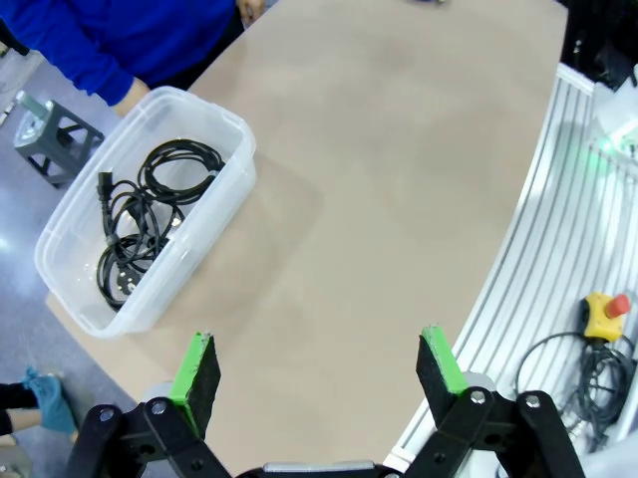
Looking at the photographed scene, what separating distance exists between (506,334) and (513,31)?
620mm

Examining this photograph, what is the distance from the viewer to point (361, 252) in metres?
0.486

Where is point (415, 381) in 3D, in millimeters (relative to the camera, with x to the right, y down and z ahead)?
(125, 171, 428)

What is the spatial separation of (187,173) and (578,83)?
0.971 meters

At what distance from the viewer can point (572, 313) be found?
1.843 feet

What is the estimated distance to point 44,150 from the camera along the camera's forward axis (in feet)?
4.434

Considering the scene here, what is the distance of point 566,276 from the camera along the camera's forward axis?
22.92 inches

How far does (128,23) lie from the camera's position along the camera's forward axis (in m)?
0.547

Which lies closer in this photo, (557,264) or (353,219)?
(353,219)

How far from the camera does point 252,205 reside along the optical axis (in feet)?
1.717

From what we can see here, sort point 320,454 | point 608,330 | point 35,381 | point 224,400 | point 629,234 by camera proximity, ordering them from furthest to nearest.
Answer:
1. point 35,381
2. point 629,234
3. point 608,330
4. point 224,400
5. point 320,454

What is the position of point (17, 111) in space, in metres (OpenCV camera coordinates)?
(-2.393, -1.092, 2.011)

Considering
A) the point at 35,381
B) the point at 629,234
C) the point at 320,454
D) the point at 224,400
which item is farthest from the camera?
the point at 35,381

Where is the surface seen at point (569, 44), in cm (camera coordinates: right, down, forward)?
(132.6, -106.7, 133.8)

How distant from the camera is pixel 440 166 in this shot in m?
0.511

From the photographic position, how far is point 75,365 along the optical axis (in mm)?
1390

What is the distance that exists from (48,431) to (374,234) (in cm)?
193.6

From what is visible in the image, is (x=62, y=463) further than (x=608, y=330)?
Yes

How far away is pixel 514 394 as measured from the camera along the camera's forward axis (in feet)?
1.729

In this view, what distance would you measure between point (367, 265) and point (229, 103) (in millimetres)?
371

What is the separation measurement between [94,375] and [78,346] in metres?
0.173

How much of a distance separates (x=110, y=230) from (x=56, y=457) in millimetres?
1709

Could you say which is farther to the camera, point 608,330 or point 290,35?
point 290,35
